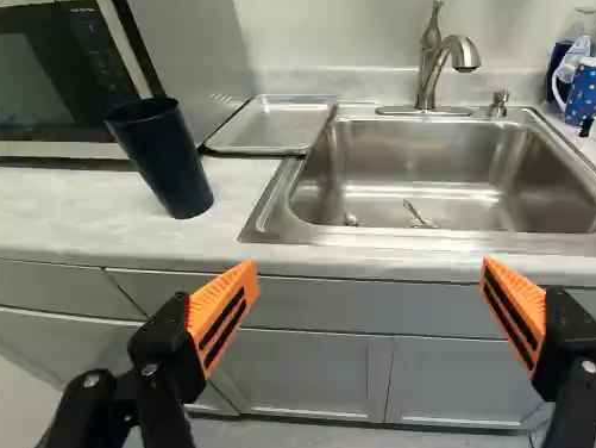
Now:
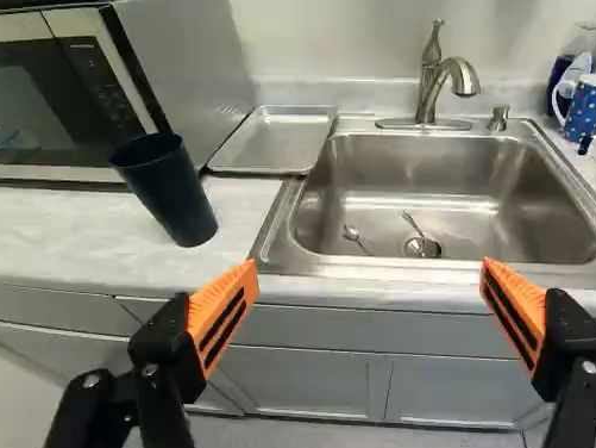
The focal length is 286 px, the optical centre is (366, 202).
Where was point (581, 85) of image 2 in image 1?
[580, 67]
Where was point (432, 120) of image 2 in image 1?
[432, 107]
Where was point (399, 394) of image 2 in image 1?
[401, 389]
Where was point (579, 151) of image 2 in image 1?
[581, 134]
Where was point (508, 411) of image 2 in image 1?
[514, 409]
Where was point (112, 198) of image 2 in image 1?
[108, 174]
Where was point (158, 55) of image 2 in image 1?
[158, 25]
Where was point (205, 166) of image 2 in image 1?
[202, 144]
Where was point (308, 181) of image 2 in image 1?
[307, 162]
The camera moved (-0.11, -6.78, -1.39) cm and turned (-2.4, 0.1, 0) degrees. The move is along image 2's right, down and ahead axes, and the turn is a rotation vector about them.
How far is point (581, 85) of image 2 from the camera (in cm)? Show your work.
Same point in image 1: (580, 67)
Lens distortion: small
Without the rotation = (580, 67) rotated by (2.4, -0.1, 0) degrees = (584, 52)
Parallax in y = 52 − 85 = -33 px
Pixels from centre = 52 − 202 = -150 px
Depth = (focal length × move down − pixels from centre × move ahead) ÷ parallax = (286 × (-6.78) − (-150) × (-1.39)) ÷ (-33) = (-1939.08 − 208.5) ÷ (-33) = -2147.58 ÷ (-33) = 65.1 cm
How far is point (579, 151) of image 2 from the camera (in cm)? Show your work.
Same point in image 1: (581, 134)
Lens distortion: small
Without the rotation = (581, 134) rotated by (2.4, -0.1, 0) degrees = (583, 121)
Parallax in y = 121 − 151 = -30 px
Pixels from centre = 121 − 202 = -81 px
Depth = (focal length × move down − pixels from centre × move ahead) ÷ parallax = (286 × (-6.78) − (-81) × (-1.39)) ÷ (-30) = (-1939.08 − 112.59) ÷ (-30) = -2051.67 ÷ (-30) = 68.4 cm
